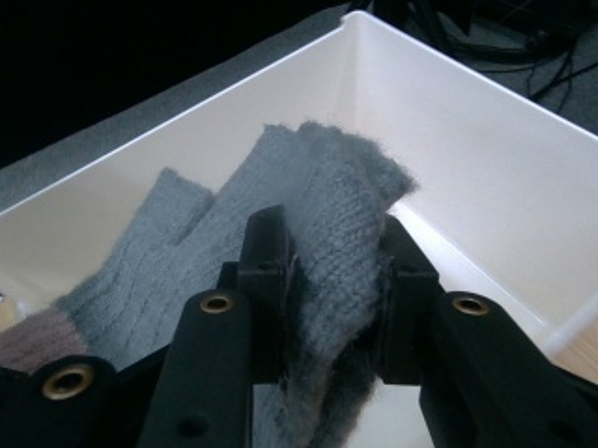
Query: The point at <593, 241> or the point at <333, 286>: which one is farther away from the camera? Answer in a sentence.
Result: That's the point at <593, 241>.
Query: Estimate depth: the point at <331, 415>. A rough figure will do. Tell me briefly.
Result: Close to 9 cm.
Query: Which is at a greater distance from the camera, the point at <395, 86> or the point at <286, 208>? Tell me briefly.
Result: the point at <395, 86>
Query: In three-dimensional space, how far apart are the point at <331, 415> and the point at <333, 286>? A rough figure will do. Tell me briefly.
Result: About 3 cm apart.
